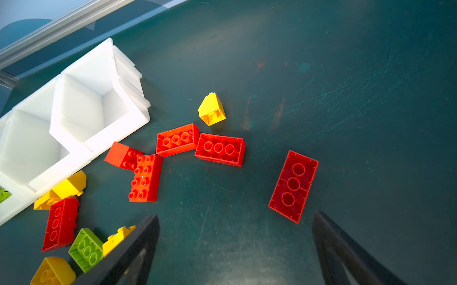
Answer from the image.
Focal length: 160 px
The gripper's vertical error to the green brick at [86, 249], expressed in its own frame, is 0.160 metres down.
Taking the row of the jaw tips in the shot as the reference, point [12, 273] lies below it.
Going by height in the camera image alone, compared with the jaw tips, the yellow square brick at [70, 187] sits higher.
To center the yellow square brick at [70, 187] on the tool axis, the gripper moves 0.267 metres left and 0.114 metres down.
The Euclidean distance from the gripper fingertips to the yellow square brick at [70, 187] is 0.324 metres.
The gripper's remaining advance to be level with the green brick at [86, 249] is 0.075 metres.
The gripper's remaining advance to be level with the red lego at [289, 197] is 0.062 metres.
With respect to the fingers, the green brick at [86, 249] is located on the left.
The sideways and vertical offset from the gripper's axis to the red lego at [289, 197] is 0.067 metres right and 0.049 metres down.
